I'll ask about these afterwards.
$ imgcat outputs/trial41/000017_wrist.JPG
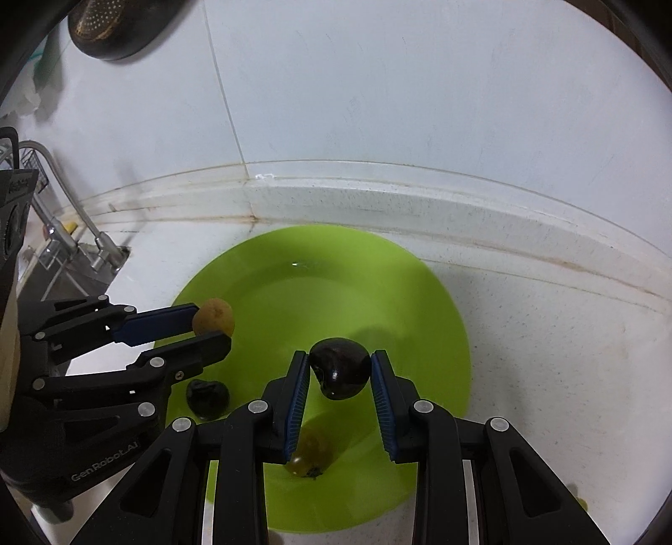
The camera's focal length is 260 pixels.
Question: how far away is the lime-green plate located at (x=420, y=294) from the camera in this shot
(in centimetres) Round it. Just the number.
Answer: 17

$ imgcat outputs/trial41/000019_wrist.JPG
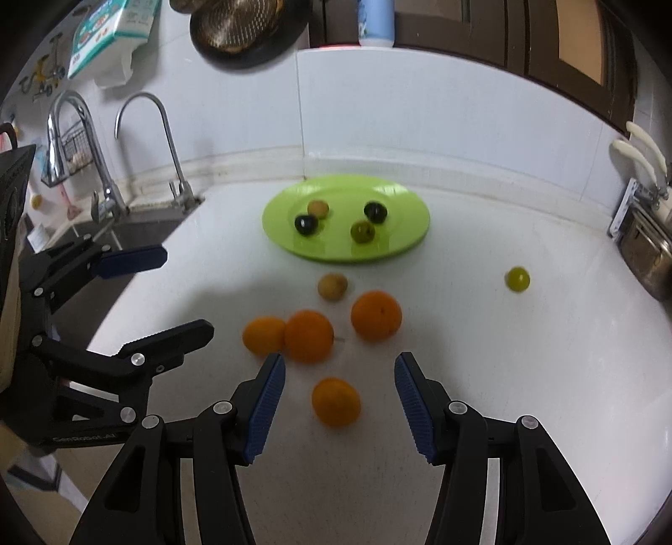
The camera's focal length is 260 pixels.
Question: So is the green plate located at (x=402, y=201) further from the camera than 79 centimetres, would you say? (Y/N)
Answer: N.

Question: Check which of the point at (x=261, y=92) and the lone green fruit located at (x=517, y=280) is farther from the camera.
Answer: point at (x=261, y=92)

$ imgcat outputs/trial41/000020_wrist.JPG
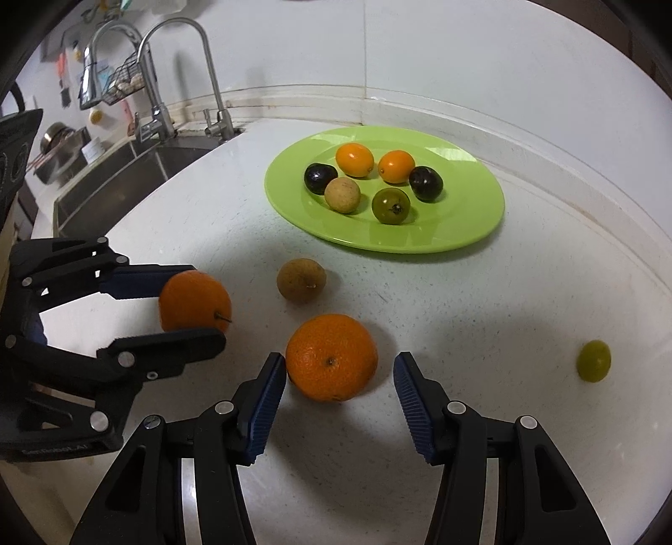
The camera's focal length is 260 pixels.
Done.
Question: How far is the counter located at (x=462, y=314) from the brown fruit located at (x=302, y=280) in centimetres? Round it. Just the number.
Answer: 10

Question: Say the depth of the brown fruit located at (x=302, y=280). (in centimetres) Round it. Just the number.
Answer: 14

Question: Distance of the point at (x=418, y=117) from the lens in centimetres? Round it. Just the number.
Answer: 27

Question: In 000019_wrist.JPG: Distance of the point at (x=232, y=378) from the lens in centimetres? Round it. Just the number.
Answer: 19

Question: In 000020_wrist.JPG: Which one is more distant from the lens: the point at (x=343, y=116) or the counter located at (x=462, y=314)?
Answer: point at (x=343, y=116)

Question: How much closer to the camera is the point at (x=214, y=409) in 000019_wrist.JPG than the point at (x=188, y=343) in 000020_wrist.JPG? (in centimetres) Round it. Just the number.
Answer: 2

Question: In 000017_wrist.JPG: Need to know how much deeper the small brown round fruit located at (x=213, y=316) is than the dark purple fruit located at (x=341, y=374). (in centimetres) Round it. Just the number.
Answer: 3

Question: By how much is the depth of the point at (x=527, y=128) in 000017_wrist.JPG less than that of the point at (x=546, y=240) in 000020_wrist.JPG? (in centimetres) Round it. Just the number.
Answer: 6

